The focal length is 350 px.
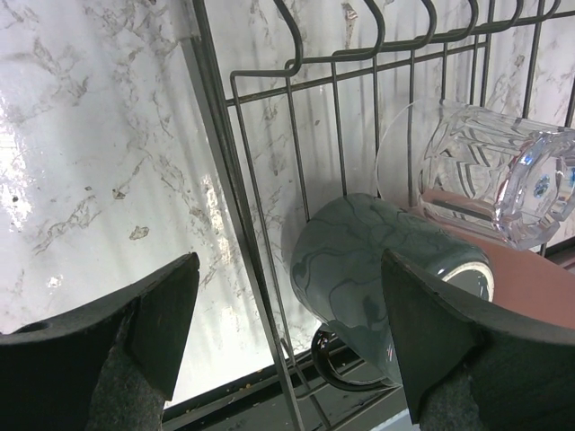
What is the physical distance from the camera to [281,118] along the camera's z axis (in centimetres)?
21.7

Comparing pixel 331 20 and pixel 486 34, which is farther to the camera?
pixel 486 34

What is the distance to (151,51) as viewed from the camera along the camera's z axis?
171 mm

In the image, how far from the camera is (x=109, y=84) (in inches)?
6.60

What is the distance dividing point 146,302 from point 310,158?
0.530 ft

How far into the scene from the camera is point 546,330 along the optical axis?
0.220ft

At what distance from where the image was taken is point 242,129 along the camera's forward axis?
20.6 cm

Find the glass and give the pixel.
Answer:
[490, 184]

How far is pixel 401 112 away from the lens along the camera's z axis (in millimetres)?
261

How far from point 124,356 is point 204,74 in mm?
150

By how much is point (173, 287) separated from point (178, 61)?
0.121 metres

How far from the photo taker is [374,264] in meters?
0.183

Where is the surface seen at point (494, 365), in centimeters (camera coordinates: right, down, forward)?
(3.7, 2.8, 6.4)

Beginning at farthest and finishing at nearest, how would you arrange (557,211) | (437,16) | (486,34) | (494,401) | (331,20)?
(486,34)
(437,16)
(331,20)
(557,211)
(494,401)

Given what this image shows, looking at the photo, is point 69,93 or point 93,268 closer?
point 69,93

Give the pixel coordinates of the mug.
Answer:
(377, 270)

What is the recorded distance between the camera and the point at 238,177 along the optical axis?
0.216 metres

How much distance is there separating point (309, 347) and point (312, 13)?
0.820 ft

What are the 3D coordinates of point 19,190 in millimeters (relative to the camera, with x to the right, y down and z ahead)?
(-129, -12, 165)
